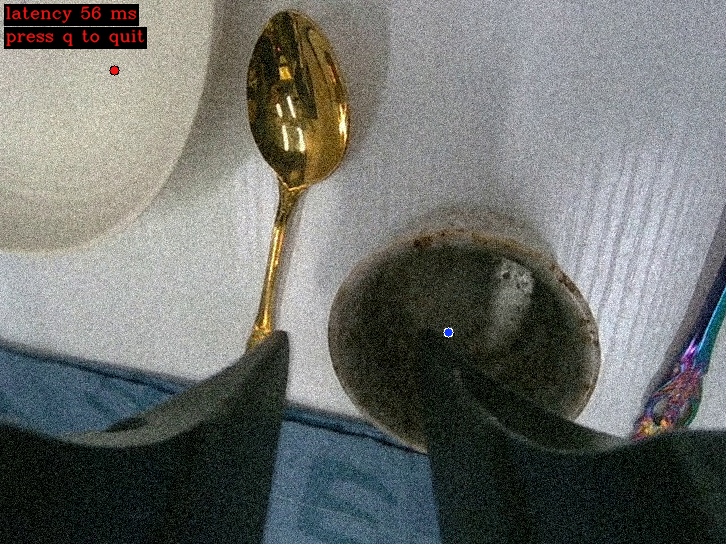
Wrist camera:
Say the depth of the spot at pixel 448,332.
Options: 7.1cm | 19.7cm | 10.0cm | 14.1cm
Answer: 14.1cm
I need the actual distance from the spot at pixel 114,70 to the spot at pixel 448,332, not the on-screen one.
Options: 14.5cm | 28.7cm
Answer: 14.5cm
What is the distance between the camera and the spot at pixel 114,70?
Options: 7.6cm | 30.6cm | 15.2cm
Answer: 15.2cm
